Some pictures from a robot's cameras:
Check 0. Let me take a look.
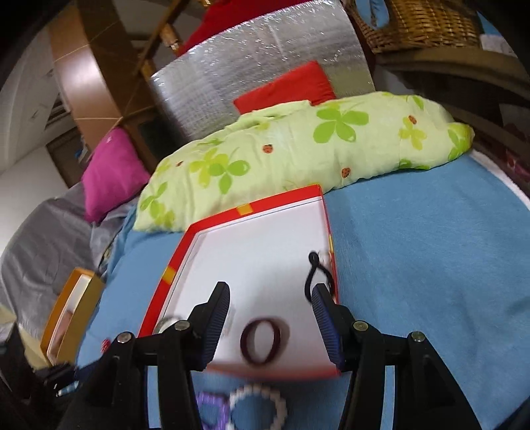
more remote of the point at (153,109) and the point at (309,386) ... the point at (153,109)
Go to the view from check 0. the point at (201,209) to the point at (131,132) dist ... 71.8cm
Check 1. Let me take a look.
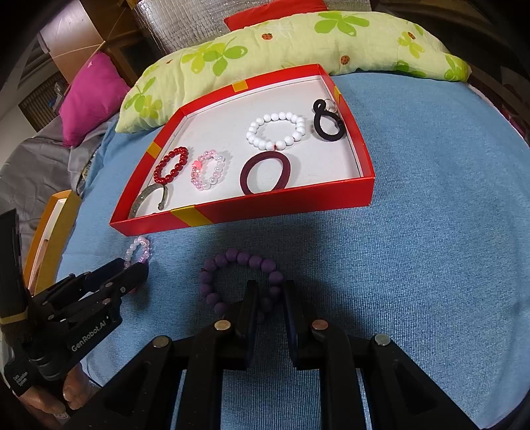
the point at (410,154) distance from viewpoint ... 14.3cm
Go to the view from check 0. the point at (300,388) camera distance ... 14.2cm
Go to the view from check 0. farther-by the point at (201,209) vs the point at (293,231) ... 11.2cm
